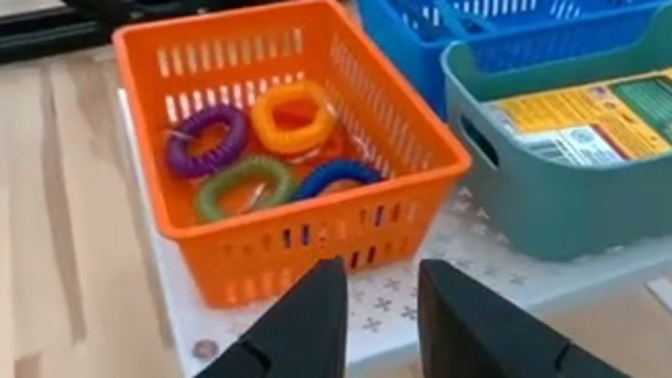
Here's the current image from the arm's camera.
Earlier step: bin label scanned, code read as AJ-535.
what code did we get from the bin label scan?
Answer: The bin label scan read AJ-535.
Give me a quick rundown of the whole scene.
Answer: An orange plastic basket holding four coiled rings in purple, orange, green and blue sits on a white perforated surface. To its right are a teal bin with yellow and green printed packaging inside and a blue basket behind it. Two dark gripper fingers reach in from the bottom edge, and there's a light wood surface on the left.
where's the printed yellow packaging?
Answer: It's inside the teal bin on the right.
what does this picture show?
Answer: A gripper's view of plastic bins on a white perforated surface, with colourful coiled rings in the nearest one.
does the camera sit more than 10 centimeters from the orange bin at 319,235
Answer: Yes
